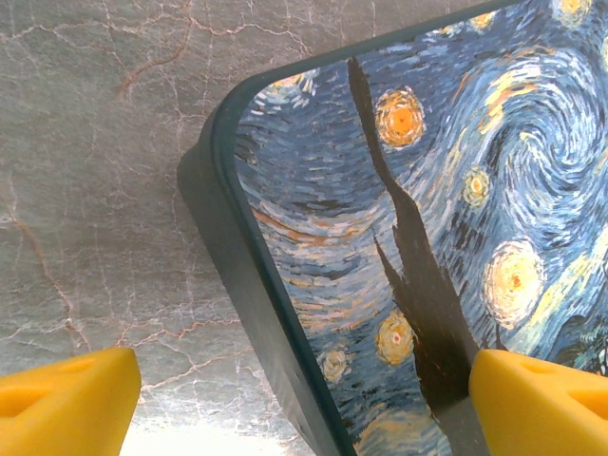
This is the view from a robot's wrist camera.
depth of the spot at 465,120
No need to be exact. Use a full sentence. The estimated depth of the spot at 465,120 from the camera is 3 in.
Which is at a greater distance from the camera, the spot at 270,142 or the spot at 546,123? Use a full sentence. Depth comparison of the spot at 270,142 and the spot at 546,123: the farther is the spot at 546,123.
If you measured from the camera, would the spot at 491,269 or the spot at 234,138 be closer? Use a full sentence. Of the spot at 234,138 and the spot at 491,269, the one nearer the lens is the spot at 234,138.
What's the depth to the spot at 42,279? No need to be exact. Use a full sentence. The image puts the spot at 42,279 at a depth of 5 in.
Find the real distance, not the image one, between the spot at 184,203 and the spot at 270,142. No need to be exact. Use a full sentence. Measured in 3D, the distance from the spot at 184,203 to the spot at 270,142 is 3 in.
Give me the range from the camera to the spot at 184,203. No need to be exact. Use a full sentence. In camera coordinates, the spot at 184,203 has a depth of 5 in.
